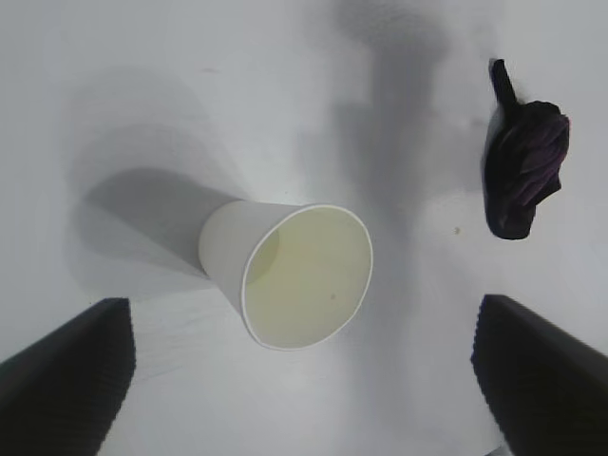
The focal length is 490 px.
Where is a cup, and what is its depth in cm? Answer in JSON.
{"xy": [292, 266], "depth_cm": 27.6}
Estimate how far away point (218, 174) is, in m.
0.267
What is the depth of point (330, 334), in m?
0.223
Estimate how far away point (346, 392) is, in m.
0.346
